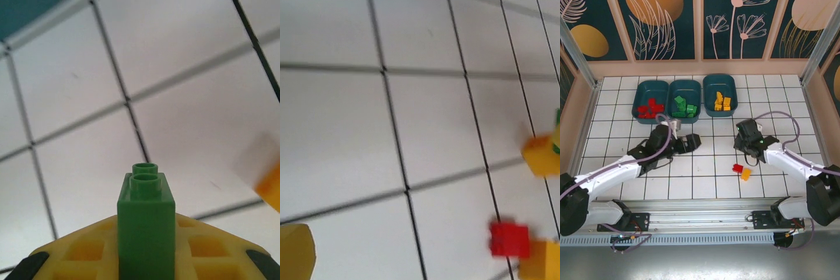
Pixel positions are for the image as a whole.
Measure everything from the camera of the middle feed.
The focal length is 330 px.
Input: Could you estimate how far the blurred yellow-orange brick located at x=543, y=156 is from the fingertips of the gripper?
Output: The gap is 11.2 in.
